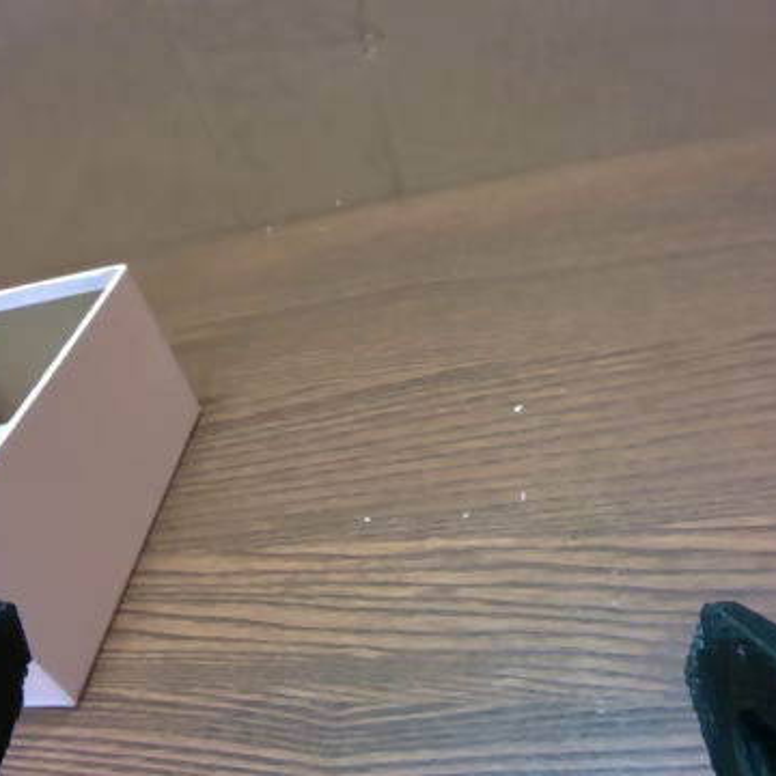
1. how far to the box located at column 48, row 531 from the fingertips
0.22 m away.
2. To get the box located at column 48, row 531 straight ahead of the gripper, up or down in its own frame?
It's down in the gripper's frame.
